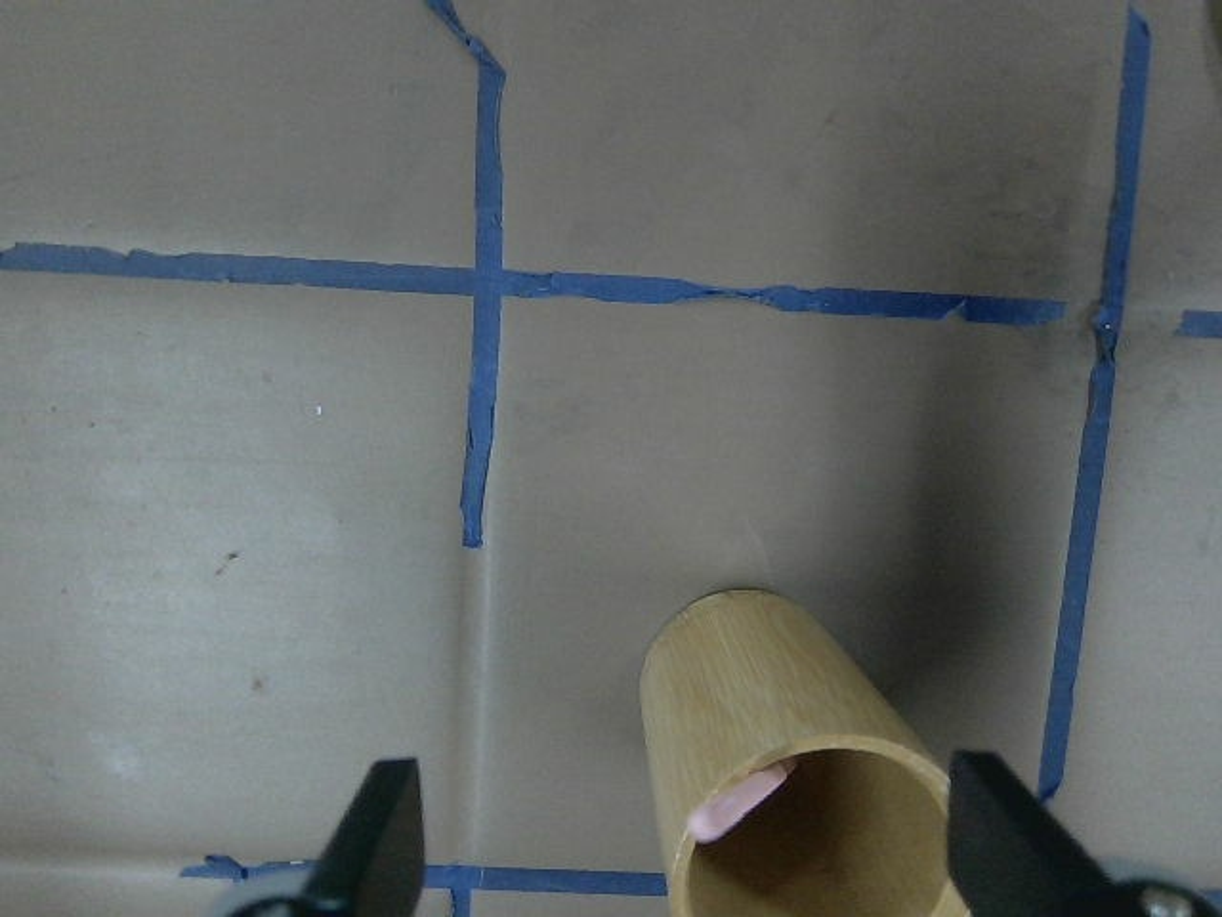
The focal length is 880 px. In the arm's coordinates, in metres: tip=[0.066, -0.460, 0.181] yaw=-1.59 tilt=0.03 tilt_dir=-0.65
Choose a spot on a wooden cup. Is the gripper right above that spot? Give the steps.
Wooden cup: at (749, 688)
Going straight down, the gripper lands at: (638, 576)
Gap right in the image ≈ 0.029 m
Gap up in the image ≈ -0.016 m
Image right, in the arm's axes = (cos(yaw), sin(yaw)) = (cos(-1.59), sin(-1.59)) = (-0.019, -1.000)
Image up, in the arm's axes = (-sin(yaw), cos(yaw)) = (1.000, -0.019)
Move = gap right · image right + gap up · image up = 0.029 · (-0.019, -1.000) + (-0.016) · (1.000, -0.019) = (-0.017, -0.029) m
New position = tip + move = (0.066, -0.460) + (-0.017, -0.029) = (0.049, -0.489) m
Distance to move = √((-0.017)² + (-0.029)²) = 0.034 m
Lined up (within 0.02 m)? 0.034 ≥ 0.02, so no
